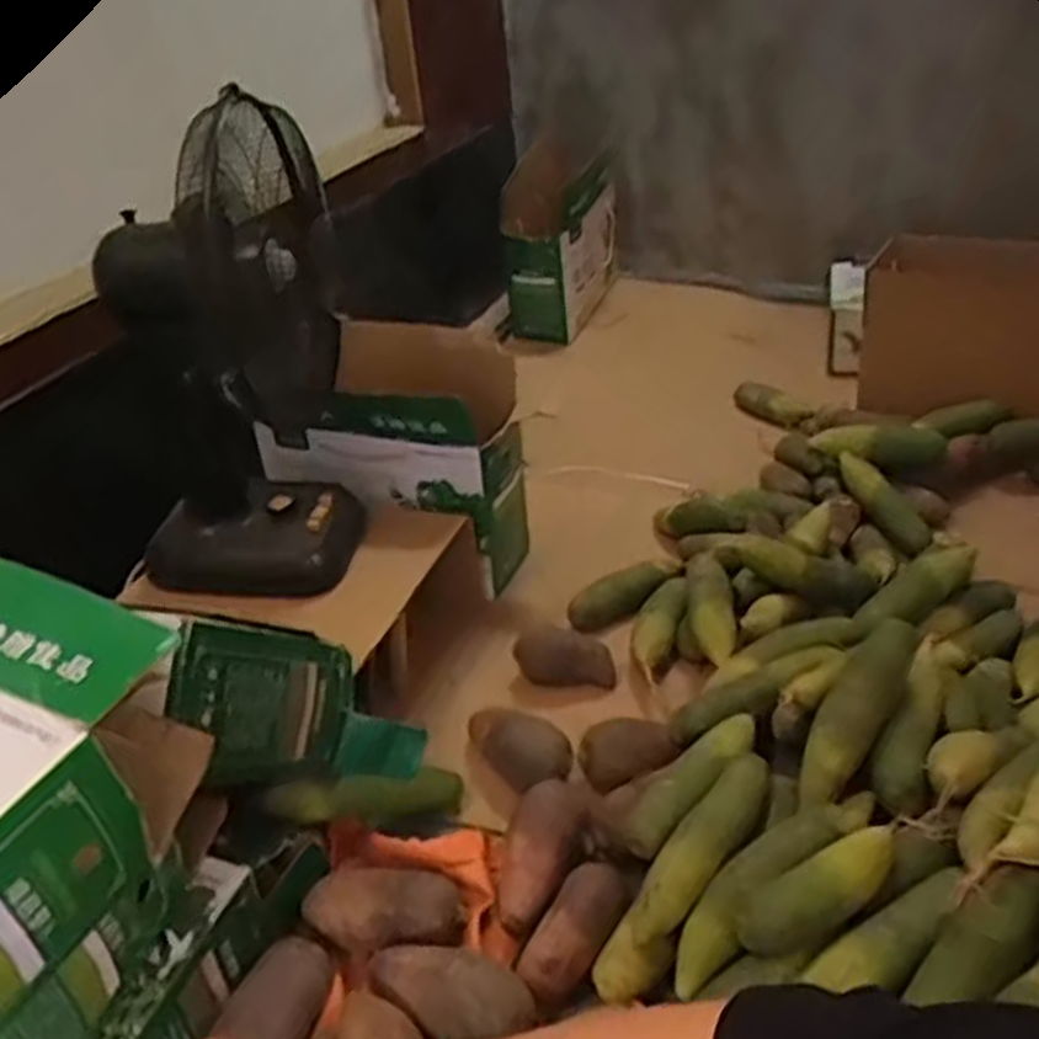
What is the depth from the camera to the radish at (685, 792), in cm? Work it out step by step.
Edges: (746, 713), (624, 846)
Real span across the view ≈ 18.1 cm
Span in pixels = √((746 - 624)² + (846 - 713)²) = 180 px
Focal length ≈ 970 px
Depth = focal length × real span / span in pixels = 970 × 18.1 / 180 = 97.5 cm
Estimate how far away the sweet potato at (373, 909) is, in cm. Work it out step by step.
Edges: (301, 909), (464, 909)
Real span across the view ≈ 15.5 cm
Span in pixels = 464 - 301 = 163 px
Depth = focal length × real span / span in pixels = 970 × 15.5 / 163 = 92.2 cm
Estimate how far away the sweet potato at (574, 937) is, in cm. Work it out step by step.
Edges: (616, 868), (537, 1005)
Real span across the view ≈ 14.8 cm
Span in pixels = √((616 - 537)² + (1005 - 868)²) = 158 px
Depth = focal length × real span / span in pixels = 970 × 14.8 / 158 = 90.9 cm
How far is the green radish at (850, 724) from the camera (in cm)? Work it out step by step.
Edges: (912, 625), (800, 806)
Real span across the view ≈ 20.3 cm
Span in pixels = √((912 - 800)² + (806 - 625)²) = 213 px
Depth = focal length × real span / span in pixels = 970 × 20.3 / 213 = 92.4 cm
